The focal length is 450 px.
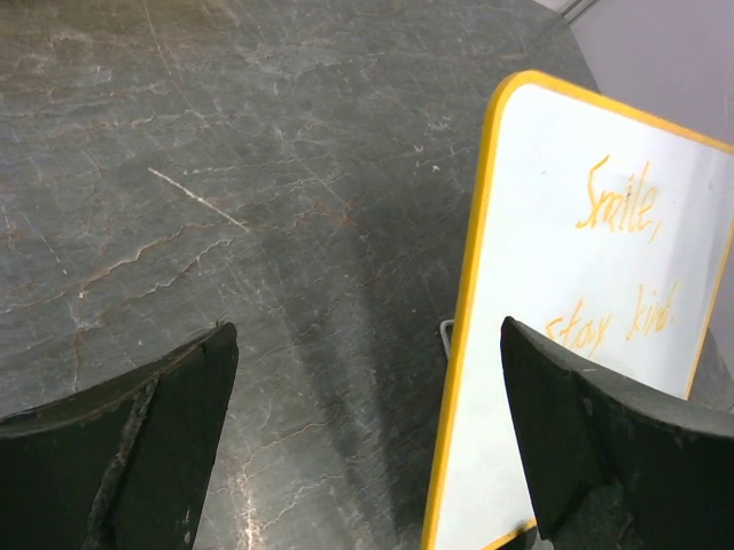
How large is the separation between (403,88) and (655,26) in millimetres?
581

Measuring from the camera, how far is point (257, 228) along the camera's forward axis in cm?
29.8

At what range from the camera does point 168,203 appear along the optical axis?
10.62 inches

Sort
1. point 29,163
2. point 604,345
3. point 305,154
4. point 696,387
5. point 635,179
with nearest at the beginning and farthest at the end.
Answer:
point 29,163
point 635,179
point 604,345
point 305,154
point 696,387

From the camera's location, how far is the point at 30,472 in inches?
2.31

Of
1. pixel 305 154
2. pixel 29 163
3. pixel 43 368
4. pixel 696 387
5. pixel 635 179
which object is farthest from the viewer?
pixel 696 387

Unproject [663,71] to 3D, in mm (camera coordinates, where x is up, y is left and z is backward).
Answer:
(341, -482, -740)

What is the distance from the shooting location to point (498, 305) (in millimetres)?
228

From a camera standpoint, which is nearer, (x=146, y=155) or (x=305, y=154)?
(x=146, y=155)

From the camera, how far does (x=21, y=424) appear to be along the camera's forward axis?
7.0cm

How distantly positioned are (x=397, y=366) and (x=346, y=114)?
0.715 ft

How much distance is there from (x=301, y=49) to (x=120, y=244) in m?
0.236

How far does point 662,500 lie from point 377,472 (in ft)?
0.799

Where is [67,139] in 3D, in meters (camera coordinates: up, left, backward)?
(0.077, 0.172, -0.249)

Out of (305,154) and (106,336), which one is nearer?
(106,336)

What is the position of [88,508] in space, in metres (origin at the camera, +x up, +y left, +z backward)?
(-0.036, 0.045, -0.070)

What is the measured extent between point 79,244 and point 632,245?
1.098ft

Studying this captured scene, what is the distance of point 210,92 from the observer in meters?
0.315

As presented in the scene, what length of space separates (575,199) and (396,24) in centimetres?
33.9

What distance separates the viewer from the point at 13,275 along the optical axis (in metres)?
0.214

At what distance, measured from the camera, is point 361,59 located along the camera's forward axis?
0.426 m

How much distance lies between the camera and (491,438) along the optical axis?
0.827 feet

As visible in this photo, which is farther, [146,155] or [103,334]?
[146,155]
